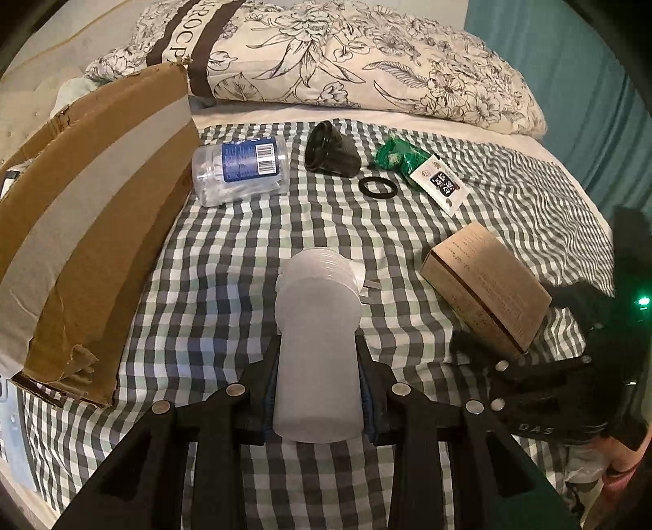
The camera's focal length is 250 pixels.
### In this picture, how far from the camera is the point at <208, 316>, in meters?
0.166 m

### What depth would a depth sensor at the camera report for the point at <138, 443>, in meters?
0.047 m

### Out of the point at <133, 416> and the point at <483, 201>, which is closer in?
The point at <133, 416>

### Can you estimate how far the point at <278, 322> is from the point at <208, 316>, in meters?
0.081 m

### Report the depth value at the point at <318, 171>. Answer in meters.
0.266 m

